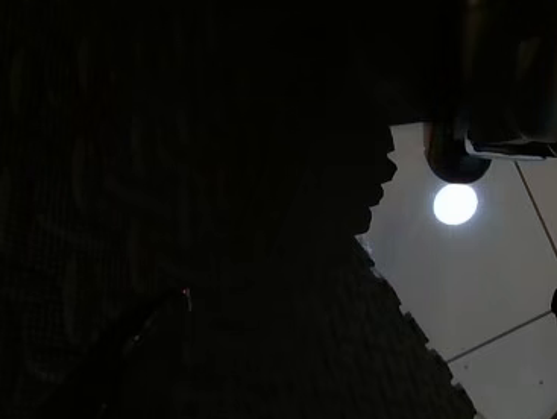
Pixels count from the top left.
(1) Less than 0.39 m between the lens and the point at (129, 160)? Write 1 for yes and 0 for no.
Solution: 1
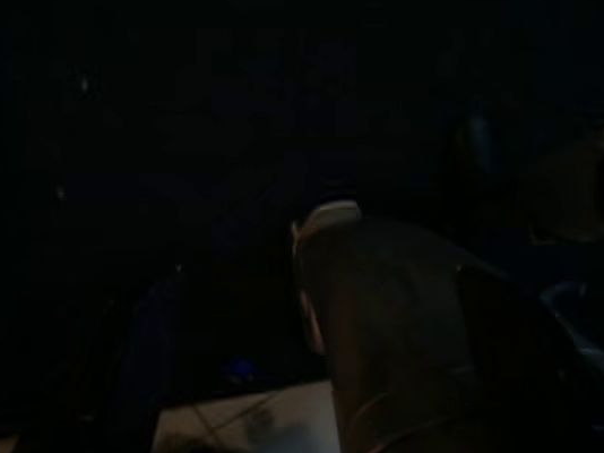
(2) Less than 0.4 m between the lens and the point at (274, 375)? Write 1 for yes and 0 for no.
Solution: 0
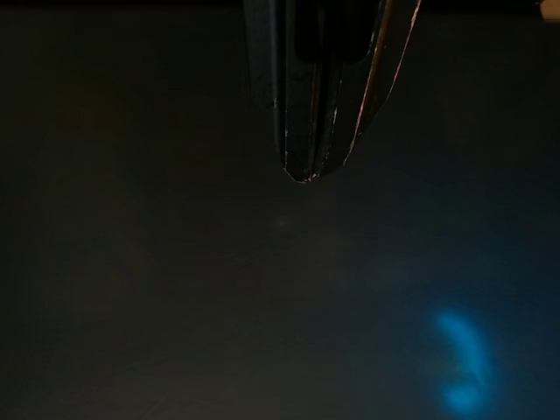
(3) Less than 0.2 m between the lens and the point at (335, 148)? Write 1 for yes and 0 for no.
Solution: 1
